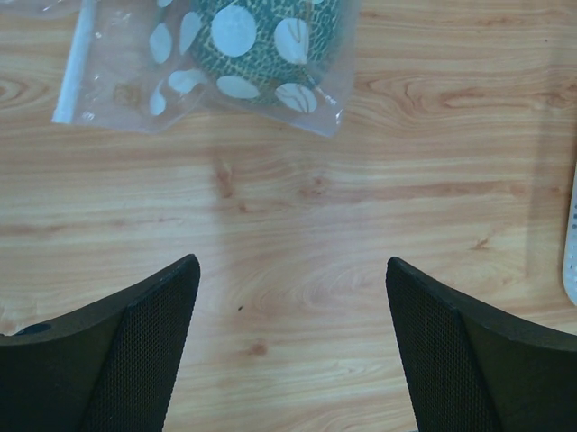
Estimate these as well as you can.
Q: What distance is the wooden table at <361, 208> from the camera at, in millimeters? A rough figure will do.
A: Around 356 millimetres
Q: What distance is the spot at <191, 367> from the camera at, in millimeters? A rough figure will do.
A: Around 339 millimetres
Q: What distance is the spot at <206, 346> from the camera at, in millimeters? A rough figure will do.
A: Around 340 millimetres
